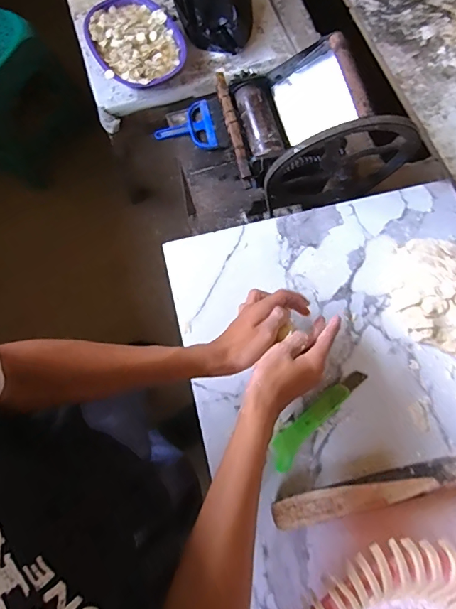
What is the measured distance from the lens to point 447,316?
24.65 inches

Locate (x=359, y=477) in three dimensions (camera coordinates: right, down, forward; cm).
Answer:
(16.6, 21.5, 61.6)

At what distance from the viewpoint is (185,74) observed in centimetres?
102.9

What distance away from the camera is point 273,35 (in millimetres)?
1076

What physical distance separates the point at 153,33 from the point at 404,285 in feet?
2.860

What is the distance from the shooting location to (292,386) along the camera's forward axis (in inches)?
20.25

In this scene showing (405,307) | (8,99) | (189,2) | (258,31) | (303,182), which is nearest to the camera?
(405,307)

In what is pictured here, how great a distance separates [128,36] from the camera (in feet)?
3.199

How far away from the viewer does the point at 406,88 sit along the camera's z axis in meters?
1.015

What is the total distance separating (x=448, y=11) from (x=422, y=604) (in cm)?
127.9

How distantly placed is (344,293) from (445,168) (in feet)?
1.737

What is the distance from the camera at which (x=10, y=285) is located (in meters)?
1.842

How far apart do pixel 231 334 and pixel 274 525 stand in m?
0.255

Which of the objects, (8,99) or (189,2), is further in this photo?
(8,99)

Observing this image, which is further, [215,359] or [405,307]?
[405,307]

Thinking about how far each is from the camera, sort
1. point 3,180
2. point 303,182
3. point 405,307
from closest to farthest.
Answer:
point 405,307 < point 303,182 < point 3,180

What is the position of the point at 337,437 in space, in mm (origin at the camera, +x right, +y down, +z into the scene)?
(145, 171, 633)

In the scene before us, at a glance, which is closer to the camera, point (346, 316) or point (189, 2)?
point (346, 316)

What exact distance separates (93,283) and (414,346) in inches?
59.05

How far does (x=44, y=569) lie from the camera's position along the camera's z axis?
0.356 m

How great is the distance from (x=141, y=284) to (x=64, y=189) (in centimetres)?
51.9

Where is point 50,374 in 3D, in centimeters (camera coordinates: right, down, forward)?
(-17.7, 6.6, 42.6)

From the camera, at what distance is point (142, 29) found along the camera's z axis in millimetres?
987
